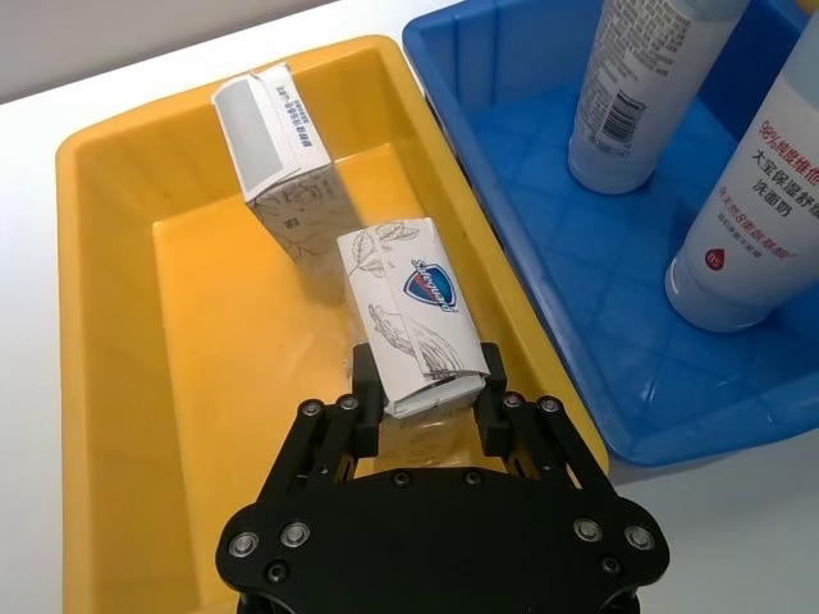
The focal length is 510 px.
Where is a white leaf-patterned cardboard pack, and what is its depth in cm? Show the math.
Location: (410, 307)
Edge pixels: (386, 222), (441, 406)
Apparent span = sqrt((441 - 386)^2 + (406 - 222)^2) = 192 px
Actual span: about 6.1 cm
Distance = focal length * actual span / apparent span = 510 * 6.1 / 192 = 16.2 cm
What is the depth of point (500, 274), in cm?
19.5
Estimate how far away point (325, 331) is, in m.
0.26
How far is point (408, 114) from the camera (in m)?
0.24
